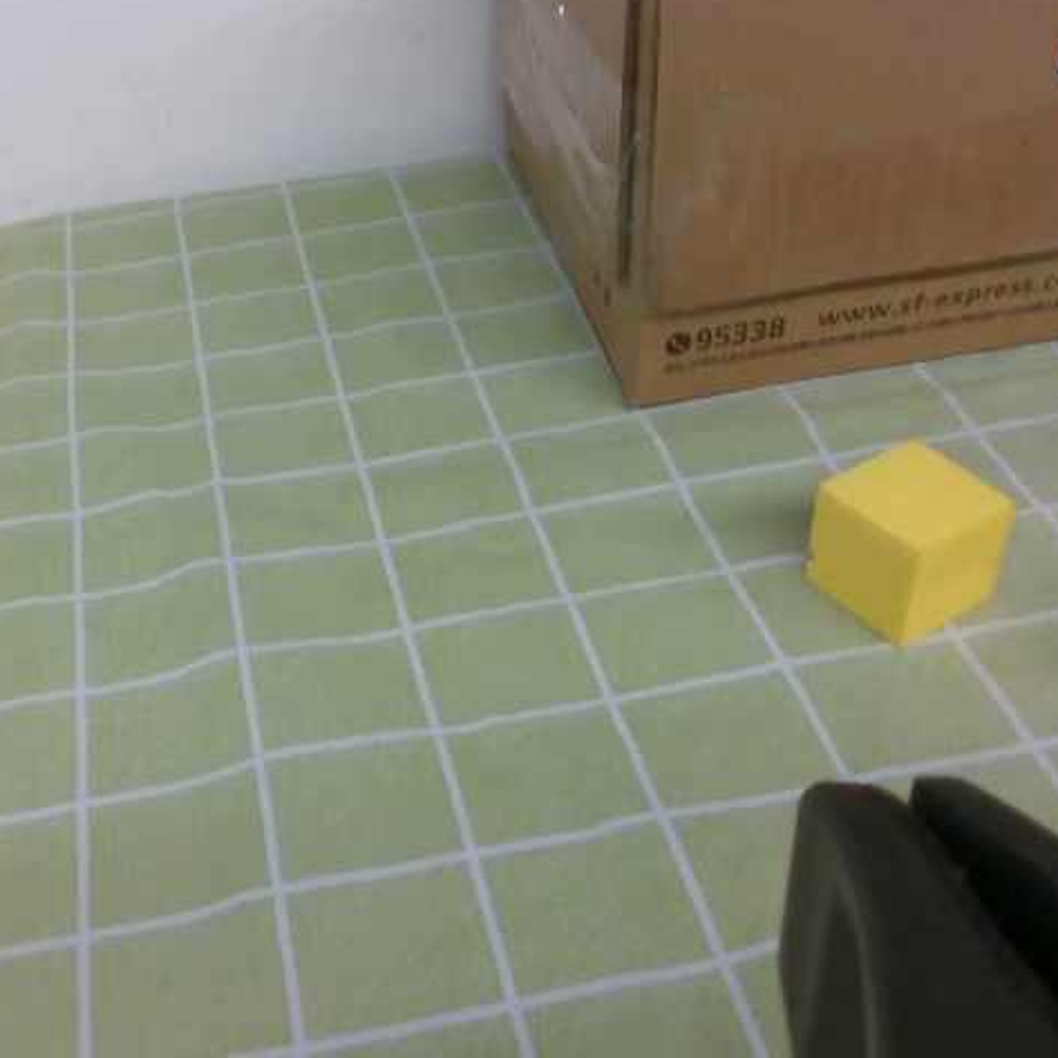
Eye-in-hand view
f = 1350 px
The yellow block at pixel <909, 540> has a depth from the camera of 0.358 metres.
From the image, the width of the yellow block at pixel <909, 540> is estimated at 0.057 metres.
